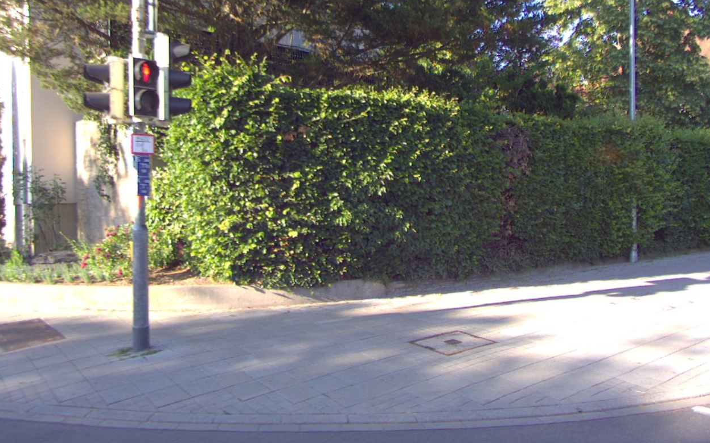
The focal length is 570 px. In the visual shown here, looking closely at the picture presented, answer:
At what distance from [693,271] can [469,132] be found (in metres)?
5.61

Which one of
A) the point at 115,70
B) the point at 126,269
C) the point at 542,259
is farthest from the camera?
the point at 542,259

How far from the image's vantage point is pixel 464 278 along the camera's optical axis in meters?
9.71

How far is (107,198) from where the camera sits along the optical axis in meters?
10.7

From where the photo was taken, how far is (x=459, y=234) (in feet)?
30.6

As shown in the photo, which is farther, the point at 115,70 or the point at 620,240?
the point at 620,240

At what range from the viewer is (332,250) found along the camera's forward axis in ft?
26.2

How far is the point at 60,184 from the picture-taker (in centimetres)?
1223

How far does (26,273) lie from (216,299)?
3.04m

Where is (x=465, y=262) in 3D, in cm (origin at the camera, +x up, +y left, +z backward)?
(-64, -179, -949)

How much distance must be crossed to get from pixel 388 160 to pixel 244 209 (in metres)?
2.13

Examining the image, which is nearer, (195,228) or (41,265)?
(195,228)

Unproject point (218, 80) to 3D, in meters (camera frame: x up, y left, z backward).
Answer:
(1.74, 1.75, -7.07)

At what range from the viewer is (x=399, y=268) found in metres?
8.66

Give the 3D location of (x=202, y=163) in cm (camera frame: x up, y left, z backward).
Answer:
(72, 198, -716)

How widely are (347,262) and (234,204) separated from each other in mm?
1811

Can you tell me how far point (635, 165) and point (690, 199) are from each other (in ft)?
10.4

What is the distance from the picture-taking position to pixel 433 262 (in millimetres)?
9150

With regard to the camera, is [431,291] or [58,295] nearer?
[58,295]

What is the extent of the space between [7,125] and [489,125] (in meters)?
11.8

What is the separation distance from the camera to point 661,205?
1366 cm

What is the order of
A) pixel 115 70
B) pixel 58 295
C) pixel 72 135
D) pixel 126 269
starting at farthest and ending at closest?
pixel 72 135
pixel 126 269
pixel 58 295
pixel 115 70

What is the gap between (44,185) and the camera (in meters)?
12.0
